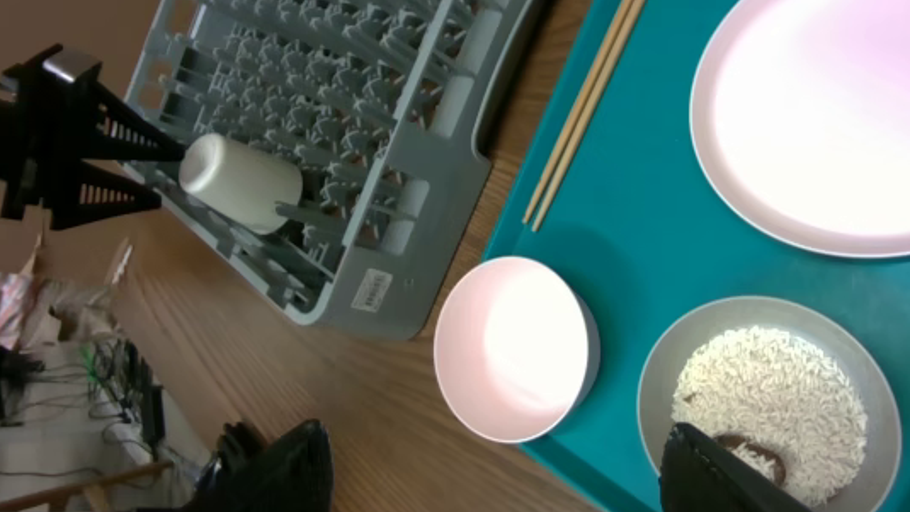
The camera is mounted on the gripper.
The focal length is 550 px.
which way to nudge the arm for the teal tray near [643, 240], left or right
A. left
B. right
B.
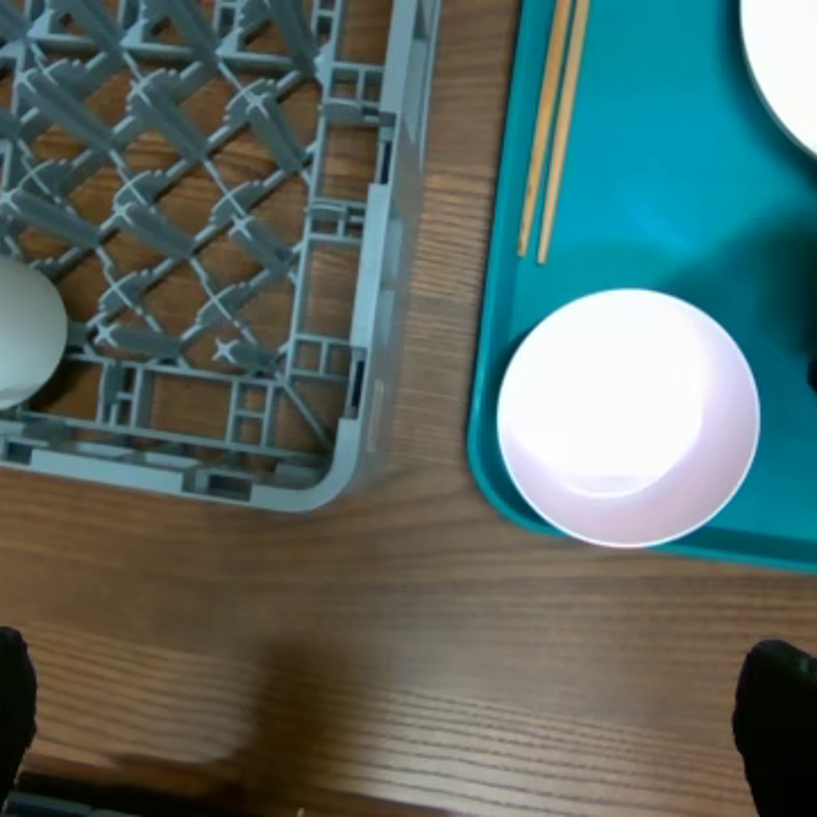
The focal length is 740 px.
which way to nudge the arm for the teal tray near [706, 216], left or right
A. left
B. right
B.
